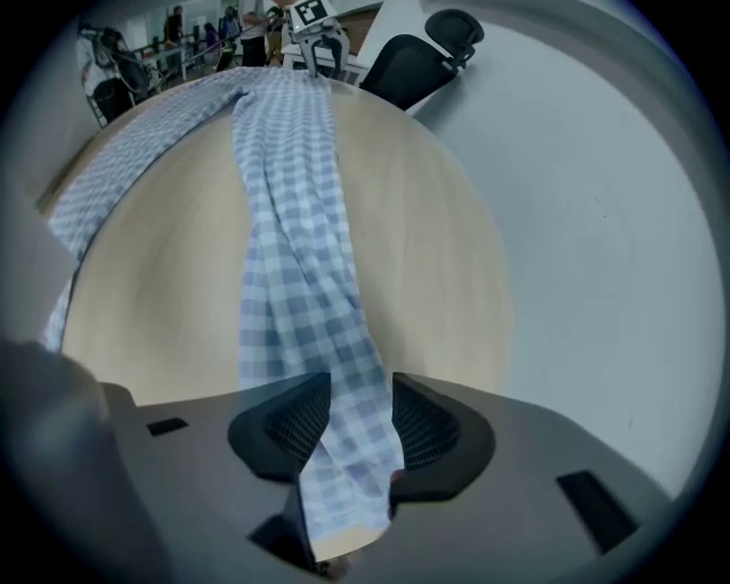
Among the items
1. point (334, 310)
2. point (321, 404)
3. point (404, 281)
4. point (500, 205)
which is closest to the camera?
point (321, 404)

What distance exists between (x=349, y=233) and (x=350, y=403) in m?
0.14

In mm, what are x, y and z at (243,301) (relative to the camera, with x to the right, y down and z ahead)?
(-87, 10, 111)

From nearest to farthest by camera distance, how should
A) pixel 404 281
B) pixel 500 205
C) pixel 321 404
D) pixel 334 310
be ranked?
1. pixel 321 404
2. pixel 334 310
3. pixel 404 281
4. pixel 500 205

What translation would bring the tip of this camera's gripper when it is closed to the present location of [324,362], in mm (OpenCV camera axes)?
(-21, -1, 10)

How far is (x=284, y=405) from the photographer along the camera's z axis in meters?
0.06

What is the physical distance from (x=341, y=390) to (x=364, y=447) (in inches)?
2.09

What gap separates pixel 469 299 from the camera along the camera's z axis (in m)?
0.20

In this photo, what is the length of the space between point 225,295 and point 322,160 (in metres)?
0.18

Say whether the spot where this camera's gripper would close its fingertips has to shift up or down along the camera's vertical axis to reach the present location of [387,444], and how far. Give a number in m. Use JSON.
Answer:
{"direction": "down", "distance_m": 0.074}

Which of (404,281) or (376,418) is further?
(404,281)

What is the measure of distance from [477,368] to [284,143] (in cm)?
35.9

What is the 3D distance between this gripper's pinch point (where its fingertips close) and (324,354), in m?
0.02

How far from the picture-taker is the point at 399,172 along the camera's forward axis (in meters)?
0.23

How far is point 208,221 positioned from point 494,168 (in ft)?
2.57

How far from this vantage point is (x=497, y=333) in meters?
0.20

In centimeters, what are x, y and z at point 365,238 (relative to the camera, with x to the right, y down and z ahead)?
(0.2, -4.8, 16.3)

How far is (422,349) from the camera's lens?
149 millimetres

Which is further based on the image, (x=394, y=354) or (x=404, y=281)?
(x=404, y=281)

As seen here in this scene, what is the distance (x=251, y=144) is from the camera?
5.93 inches

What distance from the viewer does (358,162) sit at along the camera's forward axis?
20.0 cm

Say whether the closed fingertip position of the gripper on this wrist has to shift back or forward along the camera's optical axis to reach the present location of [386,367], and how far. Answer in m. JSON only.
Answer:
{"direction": "forward", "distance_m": 0.025}

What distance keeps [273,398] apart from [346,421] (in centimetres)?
7.0

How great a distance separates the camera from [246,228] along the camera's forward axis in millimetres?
127

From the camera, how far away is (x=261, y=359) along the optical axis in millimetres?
104

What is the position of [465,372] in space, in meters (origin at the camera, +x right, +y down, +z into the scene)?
(0.111, 0.091, 0.160)

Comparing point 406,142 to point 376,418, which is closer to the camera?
point 376,418
